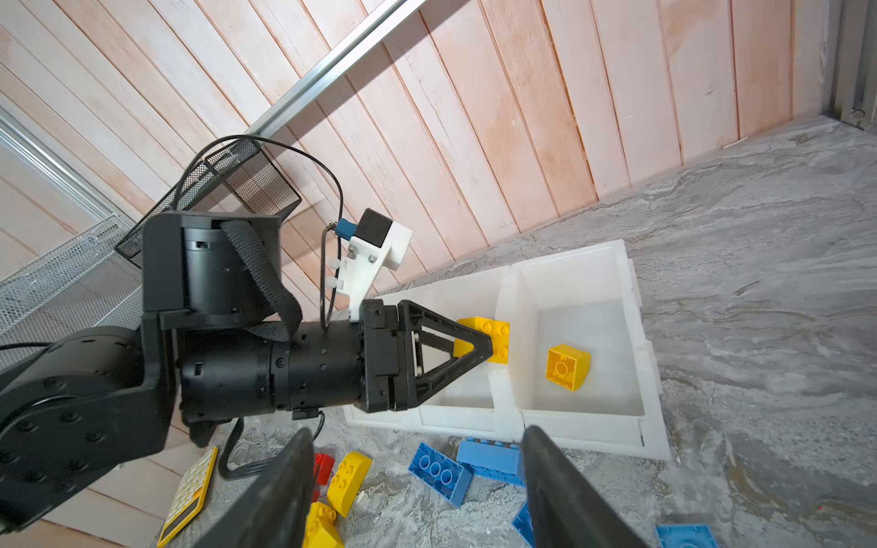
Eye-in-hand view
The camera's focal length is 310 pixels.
Input: If the arm must grab whichever item is horizontally nearer the right edge of the image, which does it take, the yellow lego at x=567, y=368 or the yellow brick at x=345, y=484? Format: JSON
Output: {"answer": "the yellow lego"}
Input: Are both of these false from the camera's view: 'the yellow lego at x=567, y=368 is right of the gripper' and 'the gripper is left of the yellow lego at x=567, y=368'? Format: JSON
Output: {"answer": "no"}
